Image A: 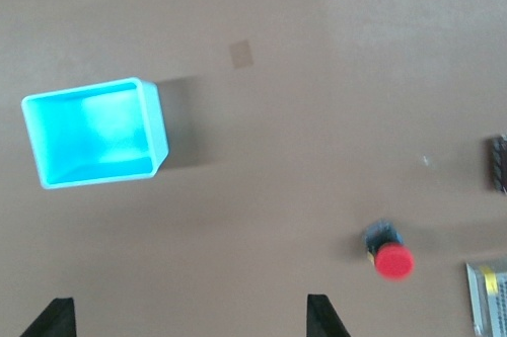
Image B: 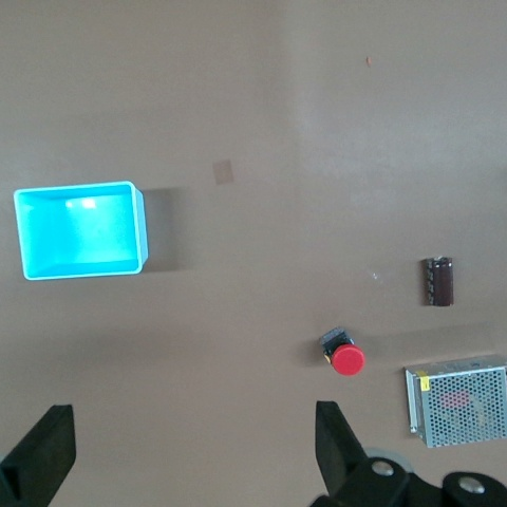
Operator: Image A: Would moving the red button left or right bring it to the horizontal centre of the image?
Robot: left
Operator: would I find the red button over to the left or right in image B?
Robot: right
